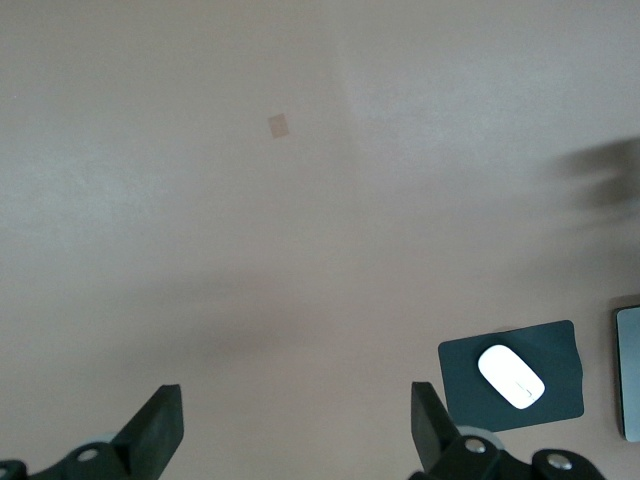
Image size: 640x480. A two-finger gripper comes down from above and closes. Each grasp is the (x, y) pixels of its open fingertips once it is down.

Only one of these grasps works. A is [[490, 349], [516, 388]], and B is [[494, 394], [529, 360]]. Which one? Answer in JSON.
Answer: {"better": "B", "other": "too_narrow"}

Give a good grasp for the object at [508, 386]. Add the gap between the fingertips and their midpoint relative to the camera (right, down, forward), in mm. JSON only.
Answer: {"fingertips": [[487, 389], [525, 355]], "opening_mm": 76, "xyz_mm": [276, 193, 579]}

